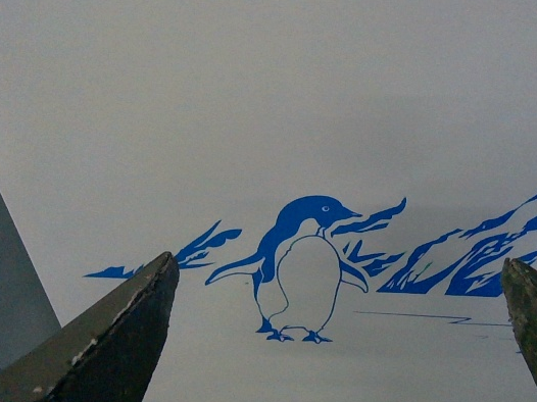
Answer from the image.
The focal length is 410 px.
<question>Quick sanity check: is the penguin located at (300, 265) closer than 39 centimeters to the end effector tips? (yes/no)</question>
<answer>yes</answer>
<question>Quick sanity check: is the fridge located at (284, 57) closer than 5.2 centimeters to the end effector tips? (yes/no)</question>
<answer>no</answer>
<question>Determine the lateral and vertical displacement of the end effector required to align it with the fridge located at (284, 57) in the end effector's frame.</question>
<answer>left: 1.8 centimeters, then up: 2.4 centimeters</answer>
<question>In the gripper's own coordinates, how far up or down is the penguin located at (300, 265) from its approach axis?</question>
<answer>down: 10.5 centimeters</answer>
